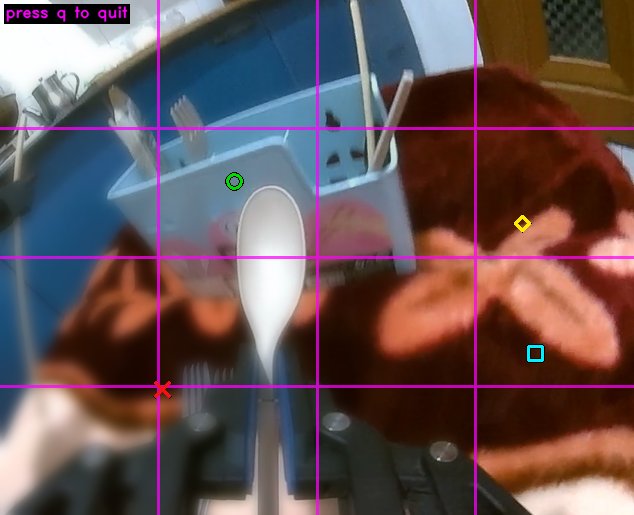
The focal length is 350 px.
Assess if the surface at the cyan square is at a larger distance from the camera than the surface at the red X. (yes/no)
no
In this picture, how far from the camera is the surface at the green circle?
about 7.2 inches
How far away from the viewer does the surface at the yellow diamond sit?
about 8.7 inches
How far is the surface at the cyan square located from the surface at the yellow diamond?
about 4.4 inches
